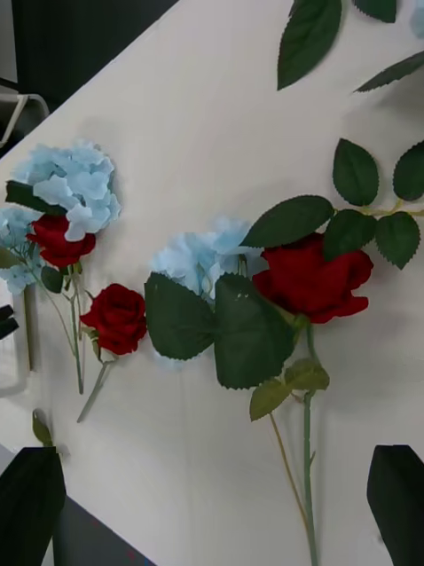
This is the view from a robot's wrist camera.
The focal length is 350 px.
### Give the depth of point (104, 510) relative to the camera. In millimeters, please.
578

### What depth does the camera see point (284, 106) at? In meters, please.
0.319

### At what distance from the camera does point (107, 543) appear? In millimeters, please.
2025

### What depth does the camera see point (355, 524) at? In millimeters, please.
296

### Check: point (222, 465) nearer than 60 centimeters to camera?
Yep

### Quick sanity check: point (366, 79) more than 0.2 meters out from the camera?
Yep

